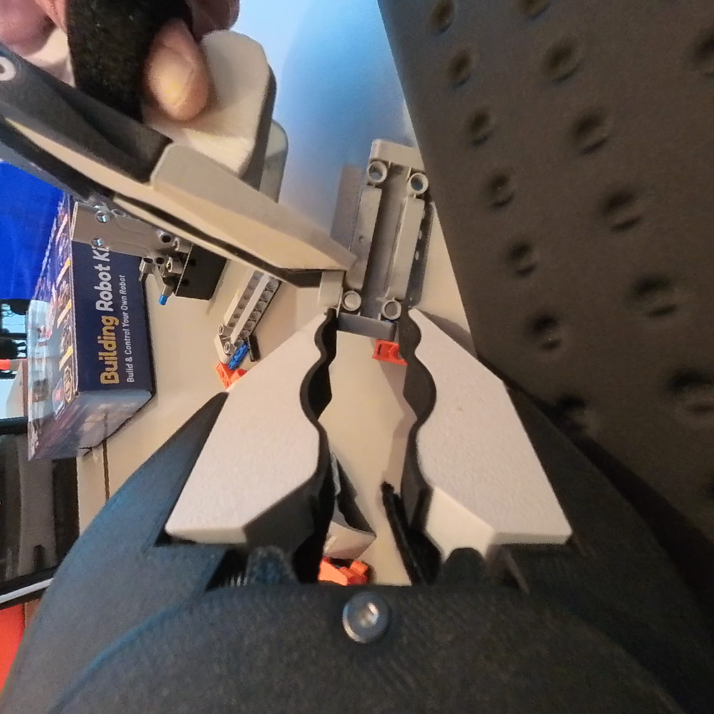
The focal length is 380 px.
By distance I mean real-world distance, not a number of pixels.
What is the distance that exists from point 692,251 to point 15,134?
182mm

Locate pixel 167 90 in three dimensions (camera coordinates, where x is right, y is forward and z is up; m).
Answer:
(-0.053, 0.109, 0.076)

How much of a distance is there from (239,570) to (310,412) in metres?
0.038

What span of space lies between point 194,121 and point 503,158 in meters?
0.093

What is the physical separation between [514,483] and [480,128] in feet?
0.328

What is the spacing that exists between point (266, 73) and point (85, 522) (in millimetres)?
636

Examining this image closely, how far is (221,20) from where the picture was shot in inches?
5.50

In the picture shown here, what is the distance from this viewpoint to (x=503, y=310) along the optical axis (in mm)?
104

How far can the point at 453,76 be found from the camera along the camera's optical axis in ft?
0.380

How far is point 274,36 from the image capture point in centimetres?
22.2

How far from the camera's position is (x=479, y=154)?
0.359ft

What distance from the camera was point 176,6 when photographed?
105mm

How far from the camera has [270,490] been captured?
7.0 cm

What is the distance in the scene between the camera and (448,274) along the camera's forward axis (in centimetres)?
13.8

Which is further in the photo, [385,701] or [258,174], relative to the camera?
[258,174]

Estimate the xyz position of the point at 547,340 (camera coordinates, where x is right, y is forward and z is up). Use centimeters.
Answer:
(5.0, 9.5, 0.4)

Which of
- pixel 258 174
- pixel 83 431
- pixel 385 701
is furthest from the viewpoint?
pixel 83 431

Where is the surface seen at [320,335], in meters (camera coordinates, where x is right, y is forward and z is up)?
(-0.011, 0.117, 0.007)

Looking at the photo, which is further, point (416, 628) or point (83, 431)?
point (83, 431)

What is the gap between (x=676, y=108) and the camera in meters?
0.077

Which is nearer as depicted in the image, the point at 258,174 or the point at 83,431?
the point at 258,174

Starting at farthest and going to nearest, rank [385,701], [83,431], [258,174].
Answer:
1. [83,431]
2. [258,174]
3. [385,701]

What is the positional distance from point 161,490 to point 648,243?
0.369 feet
